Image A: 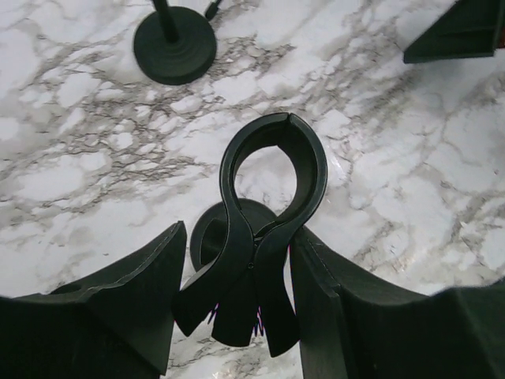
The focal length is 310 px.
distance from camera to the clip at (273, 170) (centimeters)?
38.0cm
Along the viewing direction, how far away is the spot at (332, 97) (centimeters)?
40.1cm
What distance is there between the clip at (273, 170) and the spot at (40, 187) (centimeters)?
28.4cm
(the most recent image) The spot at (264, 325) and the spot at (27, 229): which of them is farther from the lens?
The spot at (27, 229)
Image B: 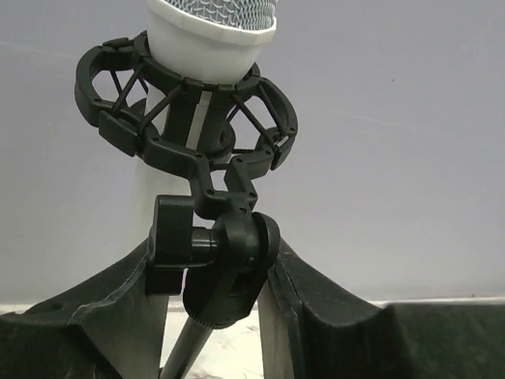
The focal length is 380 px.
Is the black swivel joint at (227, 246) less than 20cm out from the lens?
Yes
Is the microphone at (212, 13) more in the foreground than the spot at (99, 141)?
Yes
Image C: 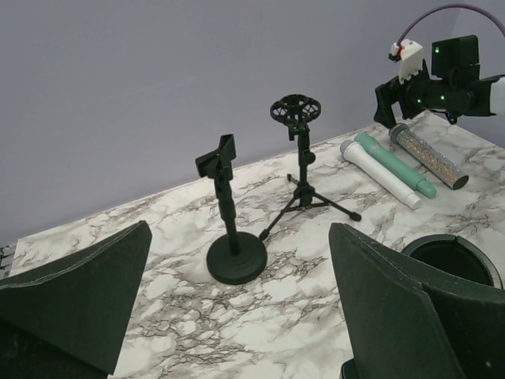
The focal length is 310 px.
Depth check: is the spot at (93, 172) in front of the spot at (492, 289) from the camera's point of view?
No
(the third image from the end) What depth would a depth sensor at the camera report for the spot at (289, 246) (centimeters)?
13.9cm
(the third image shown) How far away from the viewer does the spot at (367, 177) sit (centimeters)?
70.4cm
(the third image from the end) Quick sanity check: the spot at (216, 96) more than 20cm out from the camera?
Yes
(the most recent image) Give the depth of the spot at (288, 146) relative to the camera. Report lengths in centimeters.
80.9cm
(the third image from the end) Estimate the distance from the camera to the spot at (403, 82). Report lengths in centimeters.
40.7cm
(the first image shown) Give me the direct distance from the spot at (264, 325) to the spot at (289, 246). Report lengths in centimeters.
3.5cm
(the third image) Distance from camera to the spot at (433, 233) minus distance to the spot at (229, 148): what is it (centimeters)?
13.3cm
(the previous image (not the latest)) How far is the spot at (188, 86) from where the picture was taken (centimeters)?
13.3cm
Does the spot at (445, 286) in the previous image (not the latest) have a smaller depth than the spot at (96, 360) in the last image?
No
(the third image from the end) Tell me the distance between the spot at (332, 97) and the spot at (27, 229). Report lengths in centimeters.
40.7cm
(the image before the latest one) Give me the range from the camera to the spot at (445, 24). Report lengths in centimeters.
25.7cm
